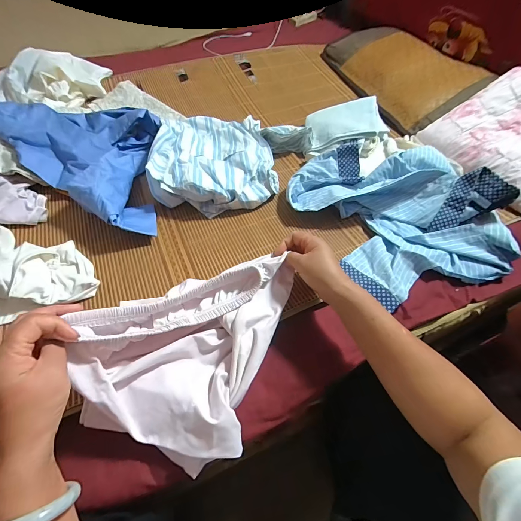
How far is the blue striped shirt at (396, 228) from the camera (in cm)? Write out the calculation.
Endpoints: (286, 196), (504, 196)
Physical size ≈ 42.6 cm
Size in pixels = 504 − 286 = 218 px
Focal length ≈ 280 px
Depth = focal length × physical size ÷ size in pixels = 280 × 42.6 ÷ 218 = 54.7 cm
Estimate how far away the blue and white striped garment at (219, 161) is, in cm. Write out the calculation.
Endpoints: (145, 176), (278, 176)
Physical size ≈ 31.1 cm
Size in pixels = 278 − 145 = 133 px
Depth = focal length × physical size ÷ size in pixels = 280 × 31.1 ÷ 133 = 65.5 cm
